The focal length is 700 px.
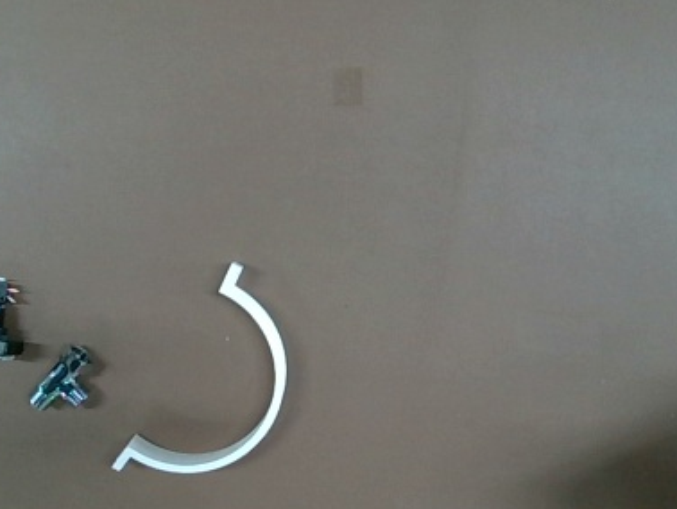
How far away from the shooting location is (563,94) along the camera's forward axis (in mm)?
560

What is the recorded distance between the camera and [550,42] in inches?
21.93

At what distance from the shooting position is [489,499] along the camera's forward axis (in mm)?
575

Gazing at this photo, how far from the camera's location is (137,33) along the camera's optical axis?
0.546 metres

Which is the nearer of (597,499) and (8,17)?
(8,17)

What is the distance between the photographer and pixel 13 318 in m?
0.554

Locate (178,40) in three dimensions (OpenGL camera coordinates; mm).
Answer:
(-127, 170, -547)

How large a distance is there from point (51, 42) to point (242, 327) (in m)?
0.275

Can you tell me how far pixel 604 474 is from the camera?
57.7 cm

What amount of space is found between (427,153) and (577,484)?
29.9 cm

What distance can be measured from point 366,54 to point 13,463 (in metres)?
0.445

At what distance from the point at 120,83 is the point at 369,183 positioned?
21.4 centimetres

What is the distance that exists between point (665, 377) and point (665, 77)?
238mm

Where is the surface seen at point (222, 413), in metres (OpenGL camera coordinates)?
(-0.096, -0.131, -0.564)

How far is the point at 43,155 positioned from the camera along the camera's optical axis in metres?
0.549

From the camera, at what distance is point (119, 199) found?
1.813 ft

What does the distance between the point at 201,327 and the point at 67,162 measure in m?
0.172

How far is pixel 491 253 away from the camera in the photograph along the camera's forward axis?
56.5cm

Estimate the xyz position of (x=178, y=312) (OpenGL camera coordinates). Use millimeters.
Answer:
(-131, -47, -559)
